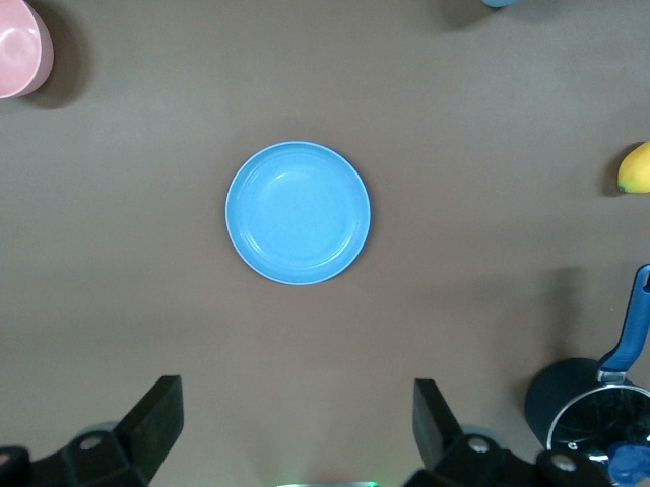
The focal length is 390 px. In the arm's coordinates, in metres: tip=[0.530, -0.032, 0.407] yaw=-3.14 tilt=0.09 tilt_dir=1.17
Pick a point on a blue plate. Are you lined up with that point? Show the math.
Blue plate: pixel (297, 202)
Where the gripper would land: (327, 231)
Error right in the picture ≈ -0.042 m
Error up in the picture ≈ 0.041 m
Picture right, in the arm's axes = (cos(yaw), sin(yaw)) = (cos(-3.14), sin(-3.14)) = (-1.000, -0.002)
Picture up, in the arm's axes = (-sin(yaw), cos(yaw)) = (0.002, -1.000)
Move = error right × picture right + error up × picture up = -0.042 × (-1.000, -0.002) + 0.041 × (0.002, -1.000) = (0.042, -0.041) m
Target = tip + move = (0.530, -0.032) + (0.042, -0.041) = (0.572, -0.073) m
Distance to move = √(0.042² + (-0.041)²) = 0.059 m
Lined up (within 0.02 m)? 0.059 ≥ 0.02, so no
